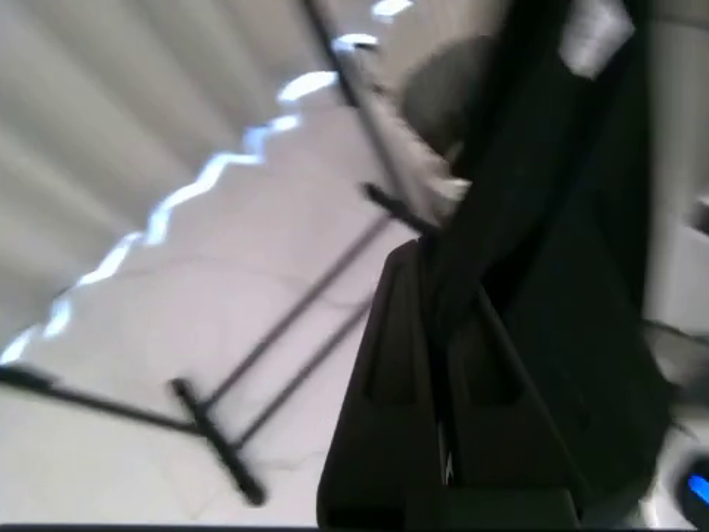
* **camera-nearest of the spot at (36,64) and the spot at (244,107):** the spot at (36,64)
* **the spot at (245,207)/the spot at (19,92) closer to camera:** the spot at (19,92)
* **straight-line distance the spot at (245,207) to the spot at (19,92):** 0.61 m
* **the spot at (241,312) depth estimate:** 1.31 m
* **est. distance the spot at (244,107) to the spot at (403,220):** 0.60 m
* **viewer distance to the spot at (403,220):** 1.27 m
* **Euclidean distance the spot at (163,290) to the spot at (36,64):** 0.64 m
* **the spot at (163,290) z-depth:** 1.43 m
